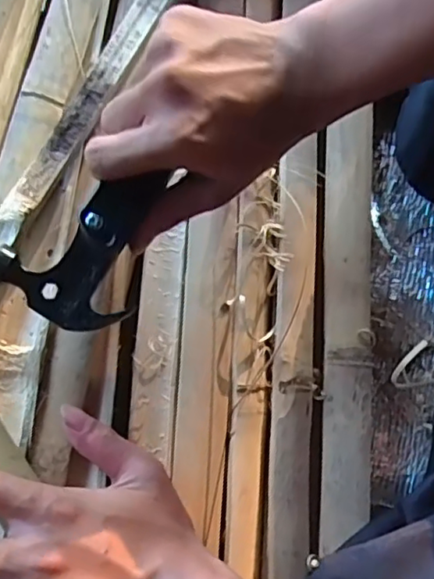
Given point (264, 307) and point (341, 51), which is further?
point (264, 307)

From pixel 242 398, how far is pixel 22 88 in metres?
0.23

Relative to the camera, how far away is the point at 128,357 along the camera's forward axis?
361 millimetres

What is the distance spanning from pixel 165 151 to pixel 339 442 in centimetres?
21.9

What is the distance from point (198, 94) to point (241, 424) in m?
0.20

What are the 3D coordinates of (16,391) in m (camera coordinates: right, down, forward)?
(-0.113, 0.057, 0.330)

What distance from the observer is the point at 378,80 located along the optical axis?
30.5cm

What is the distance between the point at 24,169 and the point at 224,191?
118 mm

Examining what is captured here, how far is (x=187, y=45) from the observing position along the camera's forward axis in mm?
292

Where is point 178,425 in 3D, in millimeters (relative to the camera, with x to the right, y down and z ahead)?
(-24, 86, 367)

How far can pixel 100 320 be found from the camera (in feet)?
1.01

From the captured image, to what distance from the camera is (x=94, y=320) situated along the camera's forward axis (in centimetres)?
30.8

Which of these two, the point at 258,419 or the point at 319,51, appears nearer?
the point at 319,51

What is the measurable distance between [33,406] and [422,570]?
234 mm

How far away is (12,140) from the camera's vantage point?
0.35 meters

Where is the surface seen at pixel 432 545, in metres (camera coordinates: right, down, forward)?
(0.120, 0.143, 0.322)

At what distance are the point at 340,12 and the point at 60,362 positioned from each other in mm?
236

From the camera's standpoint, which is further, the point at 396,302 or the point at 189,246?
the point at 396,302

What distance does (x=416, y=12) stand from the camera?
28.6 cm

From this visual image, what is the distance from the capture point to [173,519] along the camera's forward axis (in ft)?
1.05

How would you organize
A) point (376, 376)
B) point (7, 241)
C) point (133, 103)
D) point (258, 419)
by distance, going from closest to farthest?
point (133, 103), point (7, 241), point (258, 419), point (376, 376)

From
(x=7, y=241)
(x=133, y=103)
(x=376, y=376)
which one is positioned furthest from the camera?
(x=376, y=376)

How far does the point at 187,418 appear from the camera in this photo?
0.37 meters
